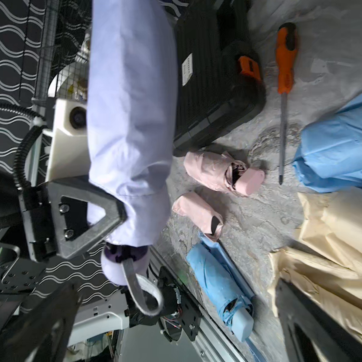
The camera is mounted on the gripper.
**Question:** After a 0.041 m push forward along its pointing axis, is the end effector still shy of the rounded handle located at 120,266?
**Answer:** yes

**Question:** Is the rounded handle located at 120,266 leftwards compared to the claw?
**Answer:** yes

